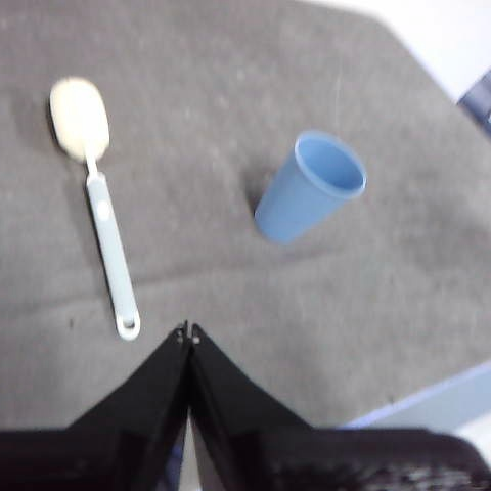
Input: Sorting by position in the frame with the lowest in the image listed first, which of the cup or the handle comes first?
Output: The handle
Input: Should an alarm that triggers when the handle is left of the gripper in the camera view stay silent?
Output: No
Input: If the cup should be pushed toward the handle, do the fingers go on its right or left side in the camera image?
Output: Right
